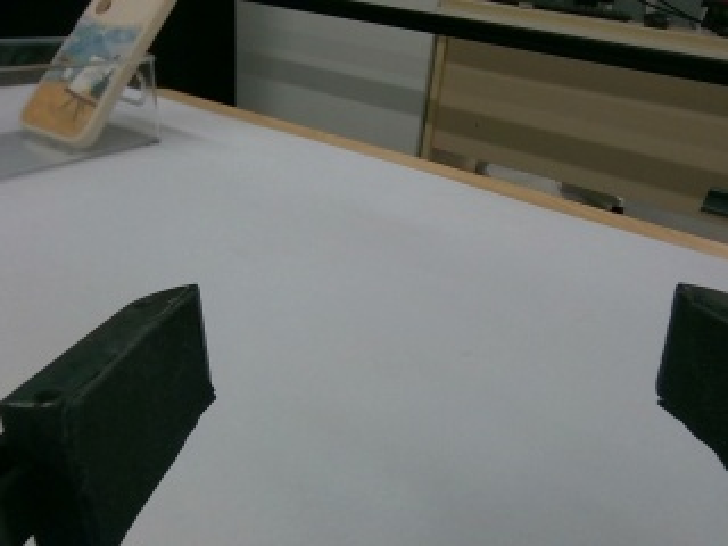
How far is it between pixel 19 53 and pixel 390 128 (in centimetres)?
126.3

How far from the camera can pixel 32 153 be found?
1.290 ft

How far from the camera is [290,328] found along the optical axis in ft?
0.816

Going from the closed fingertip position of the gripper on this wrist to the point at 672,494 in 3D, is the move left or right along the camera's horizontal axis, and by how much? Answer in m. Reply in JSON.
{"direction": "right", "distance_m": 0.103}

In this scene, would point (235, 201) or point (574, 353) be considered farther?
point (235, 201)

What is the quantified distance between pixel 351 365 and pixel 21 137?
0.350 meters

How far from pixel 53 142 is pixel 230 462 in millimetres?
349

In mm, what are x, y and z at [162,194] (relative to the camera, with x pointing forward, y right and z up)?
(366, -145, 57)

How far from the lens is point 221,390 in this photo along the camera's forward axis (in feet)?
0.690

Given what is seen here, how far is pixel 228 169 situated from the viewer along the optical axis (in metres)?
0.419

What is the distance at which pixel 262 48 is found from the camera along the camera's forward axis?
1.716m

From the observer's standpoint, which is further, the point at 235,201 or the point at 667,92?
the point at 667,92

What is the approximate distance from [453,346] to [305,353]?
0.074 meters

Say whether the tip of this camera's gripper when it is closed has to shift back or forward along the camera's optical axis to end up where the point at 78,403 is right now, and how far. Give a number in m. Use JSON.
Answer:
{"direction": "back", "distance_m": 0.052}

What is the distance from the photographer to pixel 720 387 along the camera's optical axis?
3.05 inches

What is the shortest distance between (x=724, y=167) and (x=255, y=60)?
1479 millimetres

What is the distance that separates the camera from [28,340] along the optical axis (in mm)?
225

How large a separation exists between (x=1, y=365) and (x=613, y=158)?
143.8cm

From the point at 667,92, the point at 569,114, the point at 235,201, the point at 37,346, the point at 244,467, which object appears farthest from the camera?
the point at 569,114

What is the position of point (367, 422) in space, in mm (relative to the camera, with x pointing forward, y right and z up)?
(202, 2, -61)

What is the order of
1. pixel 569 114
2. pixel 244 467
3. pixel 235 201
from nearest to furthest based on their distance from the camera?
pixel 244 467 < pixel 235 201 < pixel 569 114

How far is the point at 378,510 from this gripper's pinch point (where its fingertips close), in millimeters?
95

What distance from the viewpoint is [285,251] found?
0.313 m

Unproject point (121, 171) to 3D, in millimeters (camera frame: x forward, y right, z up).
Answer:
(394, -188, 79)

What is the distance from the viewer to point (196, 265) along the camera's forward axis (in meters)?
0.290

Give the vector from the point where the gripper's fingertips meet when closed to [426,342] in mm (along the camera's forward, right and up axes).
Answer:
(137, 17, -29)
